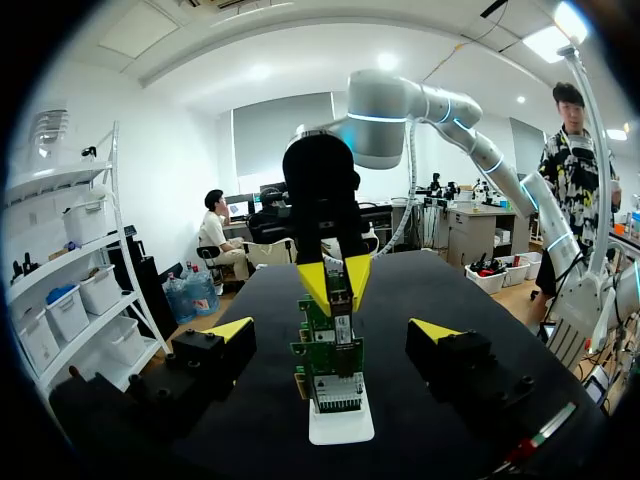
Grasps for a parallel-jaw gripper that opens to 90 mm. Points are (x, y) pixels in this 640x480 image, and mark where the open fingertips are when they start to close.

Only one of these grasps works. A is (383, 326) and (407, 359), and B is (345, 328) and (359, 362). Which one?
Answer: B

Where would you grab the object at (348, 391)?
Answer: [[280, 349], [366, 345]]

